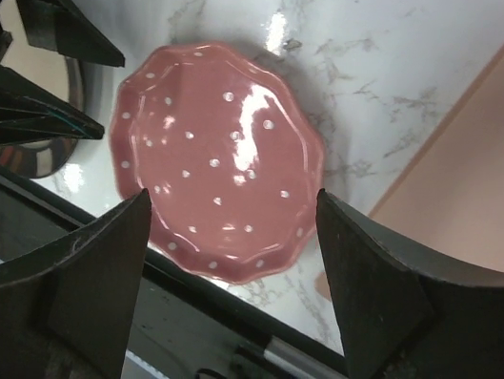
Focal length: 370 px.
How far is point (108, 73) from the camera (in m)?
0.34
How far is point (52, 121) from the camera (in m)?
0.25
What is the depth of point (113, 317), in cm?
10.4
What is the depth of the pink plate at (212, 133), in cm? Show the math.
Real span ≈ 19.1 cm
Edges: (149, 56), (286, 267)
Apparent span = √((286 − 149)² + (267 − 56)²) = 252 px
Distance from the camera = focal length × real span ÷ apparent span = 370 × 19.1 ÷ 252 = 28.0 cm
